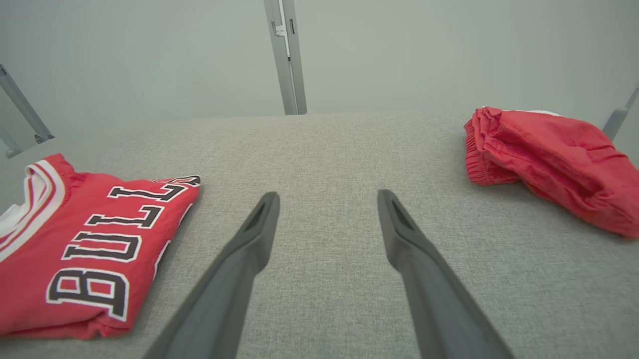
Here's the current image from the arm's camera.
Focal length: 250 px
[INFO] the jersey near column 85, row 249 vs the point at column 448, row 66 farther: the point at column 448, row 66
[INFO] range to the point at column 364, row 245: 207 mm
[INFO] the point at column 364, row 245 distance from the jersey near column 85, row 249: 221 mm
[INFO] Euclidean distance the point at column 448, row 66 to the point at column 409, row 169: 558 mm
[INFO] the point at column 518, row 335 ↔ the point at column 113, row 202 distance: 337 mm
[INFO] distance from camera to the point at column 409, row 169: 278 mm
